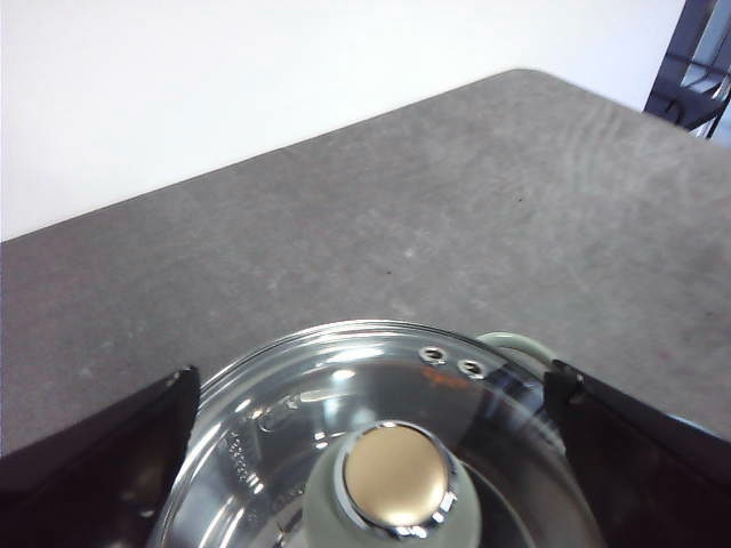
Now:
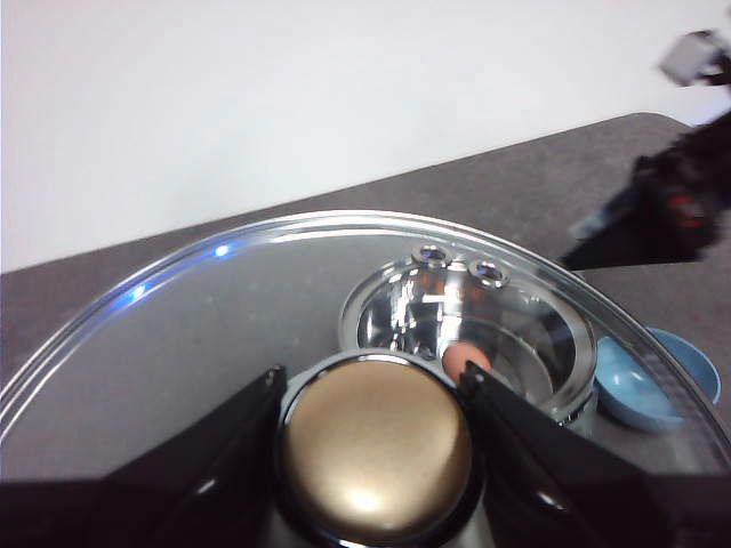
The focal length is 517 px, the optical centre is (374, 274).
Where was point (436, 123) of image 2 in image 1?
[277, 90]
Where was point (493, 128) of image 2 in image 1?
[354, 94]
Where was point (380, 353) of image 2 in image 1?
moved
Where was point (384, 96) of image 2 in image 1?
[191, 51]
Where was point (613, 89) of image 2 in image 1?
[488, 40]
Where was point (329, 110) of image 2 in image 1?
[101, 74]
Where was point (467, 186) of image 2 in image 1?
[331, 178]
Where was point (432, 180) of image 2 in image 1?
[281, 172]
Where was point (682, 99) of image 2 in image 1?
[555, 52]
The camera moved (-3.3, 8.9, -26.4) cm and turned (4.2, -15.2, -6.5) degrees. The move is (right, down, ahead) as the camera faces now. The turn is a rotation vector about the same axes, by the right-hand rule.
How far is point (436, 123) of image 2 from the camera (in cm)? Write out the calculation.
Same point in image 1: (277, 90)
Lens distortion: small
Corrected for the turn = (277, 90) rotated by (-4.2, 15.2, 6.5) degrees = (434, 131)
Parallax in y = 131 − 123 = 8 px, too small to triangulate
Depth ≈ 99.1 cm
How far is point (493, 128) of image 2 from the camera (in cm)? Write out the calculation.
Same point in image 1: (354, 94)
Lens distortion: small
Corrected for the turn = (354, 94) rotated by (-4.2, 15.2, 6.5) degrees = (511, 138)
Parallax in x = 511 − 493 = 18 px
Pixels from centre = 511 − 374 = 137 px
Depth = (focal length × move right − pixels from centre × move ahead) ÷ parallax = (517 × (-3.3) − 137 × (-26.4)) ÷ 18 = (-1706.1 − (-3616.8)) ÷ 18 = 1910.7 ÷ 18 = 106.2 cm
